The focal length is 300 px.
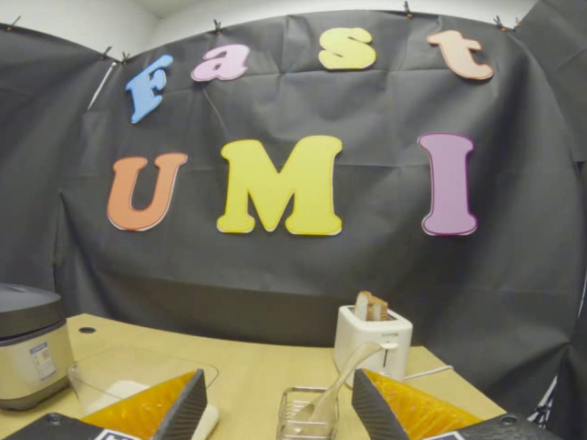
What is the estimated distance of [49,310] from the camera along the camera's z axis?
13.07 inches

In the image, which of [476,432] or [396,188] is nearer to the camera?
[476,432]

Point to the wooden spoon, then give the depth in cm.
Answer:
(327, 399), 30.5 cm

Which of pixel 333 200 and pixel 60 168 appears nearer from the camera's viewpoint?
pixel 333 200

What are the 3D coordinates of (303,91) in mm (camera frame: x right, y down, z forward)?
(36, -468, 881)

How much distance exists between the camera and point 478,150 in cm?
71.1

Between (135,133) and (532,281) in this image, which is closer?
(532,281)

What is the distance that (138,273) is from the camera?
34.45 inches

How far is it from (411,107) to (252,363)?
0.893 meters

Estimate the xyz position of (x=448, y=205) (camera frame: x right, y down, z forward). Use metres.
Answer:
(0.403, -0.058, 0.712)

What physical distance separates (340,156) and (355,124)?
0.125 metres

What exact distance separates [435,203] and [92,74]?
1.604m

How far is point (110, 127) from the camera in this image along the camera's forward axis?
3.478ft

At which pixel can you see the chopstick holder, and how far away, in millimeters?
(306, 437), 262 millimeters

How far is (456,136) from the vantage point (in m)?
0.732

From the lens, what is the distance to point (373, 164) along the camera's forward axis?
786 mm

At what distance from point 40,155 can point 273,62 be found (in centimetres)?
99.2

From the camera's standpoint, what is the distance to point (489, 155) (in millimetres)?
701

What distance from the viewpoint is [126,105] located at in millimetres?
1069
